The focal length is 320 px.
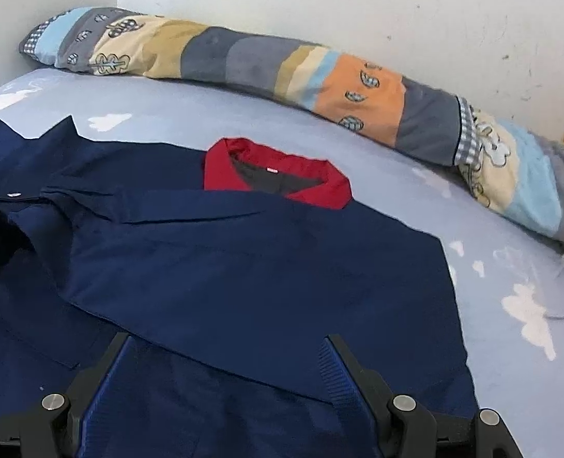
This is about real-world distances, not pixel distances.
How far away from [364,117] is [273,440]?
56.2 centimetres

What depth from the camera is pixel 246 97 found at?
64.2 cm

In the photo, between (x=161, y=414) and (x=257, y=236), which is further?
(x=257, y=236)

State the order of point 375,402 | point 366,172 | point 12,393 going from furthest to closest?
point 366,172, point 12,393, point 375,402

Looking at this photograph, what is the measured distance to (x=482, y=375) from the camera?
0.251 metres

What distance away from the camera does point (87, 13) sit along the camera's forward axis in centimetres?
63.4

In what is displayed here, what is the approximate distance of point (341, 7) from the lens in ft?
2.903

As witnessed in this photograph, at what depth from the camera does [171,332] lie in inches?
8.52

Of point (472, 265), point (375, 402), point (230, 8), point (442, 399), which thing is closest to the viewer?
point (375, 402)

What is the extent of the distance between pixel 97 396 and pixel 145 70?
781mm

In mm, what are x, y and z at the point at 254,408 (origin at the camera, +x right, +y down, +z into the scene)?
(-15, 121, 190)

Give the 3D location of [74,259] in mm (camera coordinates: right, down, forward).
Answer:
(-184, 26, 239)

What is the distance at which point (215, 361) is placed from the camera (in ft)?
0.684

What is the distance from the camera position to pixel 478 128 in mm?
536

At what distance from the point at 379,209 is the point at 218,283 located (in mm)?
261

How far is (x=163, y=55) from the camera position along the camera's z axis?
0.617m

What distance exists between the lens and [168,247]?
27.7cm

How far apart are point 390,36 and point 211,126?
0.819 m

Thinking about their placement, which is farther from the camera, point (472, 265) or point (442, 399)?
point (472, 265)

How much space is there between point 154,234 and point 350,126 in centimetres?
46.5

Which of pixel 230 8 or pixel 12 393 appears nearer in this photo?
pixel 12 393

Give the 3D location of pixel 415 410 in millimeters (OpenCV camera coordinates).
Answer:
(38, 47, 70)

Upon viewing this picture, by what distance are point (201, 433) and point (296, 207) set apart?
24.0 cm
